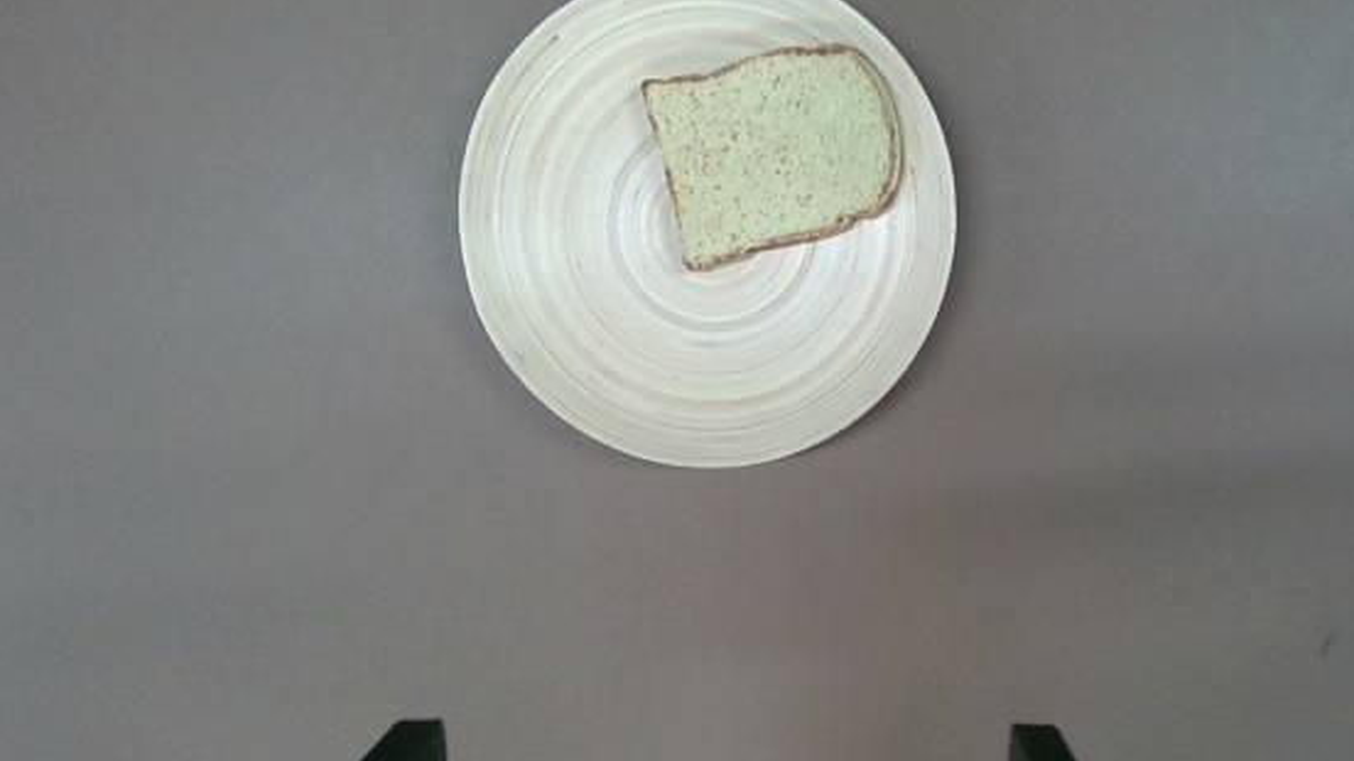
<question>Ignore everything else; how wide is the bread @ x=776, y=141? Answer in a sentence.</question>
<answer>The real-world width of the bread @ x=776, y=141 is close to 5.6 inches.</answer>
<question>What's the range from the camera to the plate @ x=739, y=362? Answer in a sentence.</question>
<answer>The z-distance from the camera to the plate @ x=739, y=362 is 24.1 inches.</answer>
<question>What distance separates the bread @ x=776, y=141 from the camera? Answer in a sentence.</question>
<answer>The bread @ x=776, y=141 appears at a camera distance of 22.4 inches.</answer>
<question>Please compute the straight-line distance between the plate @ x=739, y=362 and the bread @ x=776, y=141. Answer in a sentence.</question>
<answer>A string stretched from the plate @ x=739, y=362 to the bread @ x=776, y=141 would measure 5.5 inches.</answer>
